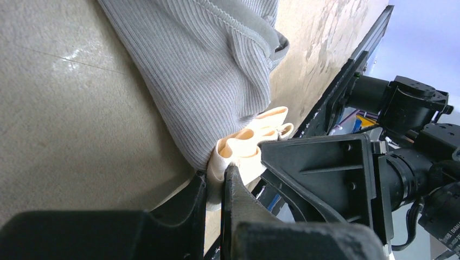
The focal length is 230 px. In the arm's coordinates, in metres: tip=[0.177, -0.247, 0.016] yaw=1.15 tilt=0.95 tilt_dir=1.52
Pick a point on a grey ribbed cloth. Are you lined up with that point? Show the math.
Grey ribbed cloth: pixel (206, 47)
Going straight down, the gripper lands at: (204, 162)
Offset right in the image ≈ -0.006 m
Offset up in the image ≈ 0.076 m
Image right, in the arm's axes = (cos(yaw), sin(yaw)) = (cos(1.15), sin(1.15)) = (0.408, 0.913)
Image up, in the arm's axes = (-sin(yaw), cos(yaw)) = (-0.913, 0.408)
Move = offset right × image right + offset up × image up = -0.006 × (0.408, 0.913) + 0.076 × (-0.913, 0.408) = (-0.072, 0.026) m
Goal = tip + move = (0.177, -0.247) + (-0.072, 0.026) = (0.105, -0.221) m
Length of the move = √((-0.072)² + 0.026²) = 0.077 m
Lined up (within 0.02 m)? 0.077 ≥ 0.02, so no
